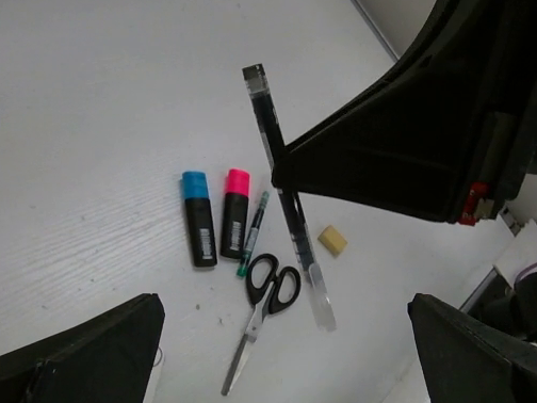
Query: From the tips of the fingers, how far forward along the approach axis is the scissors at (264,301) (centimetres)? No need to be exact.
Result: That'd be 16 centimetres.
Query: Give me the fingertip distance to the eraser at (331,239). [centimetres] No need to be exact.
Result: Something like 37 centimetres.
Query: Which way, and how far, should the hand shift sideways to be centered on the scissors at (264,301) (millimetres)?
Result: 34 millimetres to the left to line up with the scissors at (264,301).
